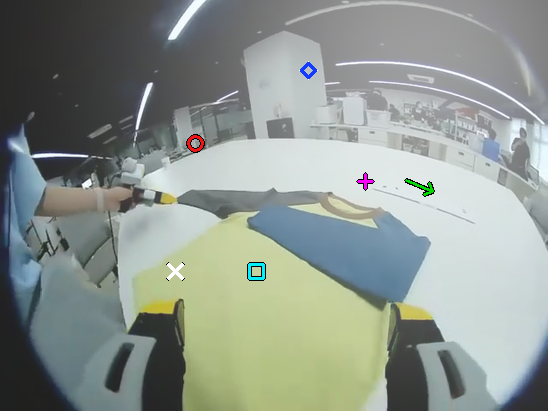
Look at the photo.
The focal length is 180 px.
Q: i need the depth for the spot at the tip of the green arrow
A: 36.8 cm.
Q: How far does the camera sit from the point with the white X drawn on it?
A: 25.7 cm.
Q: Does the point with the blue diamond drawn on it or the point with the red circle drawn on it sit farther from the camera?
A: The point with the red circle drawn on it.
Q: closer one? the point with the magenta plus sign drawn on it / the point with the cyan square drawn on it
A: The point with the cyan square drawn on it.
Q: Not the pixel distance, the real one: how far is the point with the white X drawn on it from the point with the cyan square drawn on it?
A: 14.9 cm.
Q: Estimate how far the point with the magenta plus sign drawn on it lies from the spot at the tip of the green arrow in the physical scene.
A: 20.6 cm.
